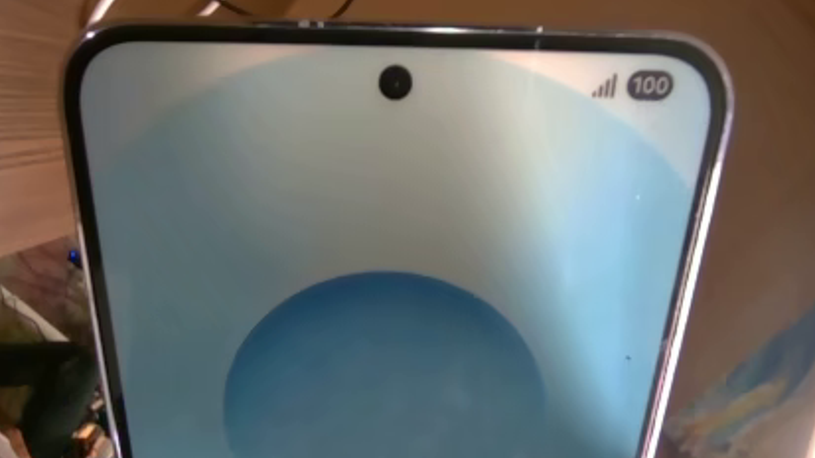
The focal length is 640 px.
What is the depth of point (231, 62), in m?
0.067
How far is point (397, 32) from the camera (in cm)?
6.6
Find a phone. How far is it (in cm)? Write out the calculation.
Position in the image: (393, 206)
Edge pixels: (99, 342), (677, 342)
Size in the image = 677 - 99 = 578 px
Actual size ≈ 7.0 cm
Distance from the camera = focal length × actual size / size in the image = 640 × 7.0 / 578 = 7.8 cm
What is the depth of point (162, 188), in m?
0.072
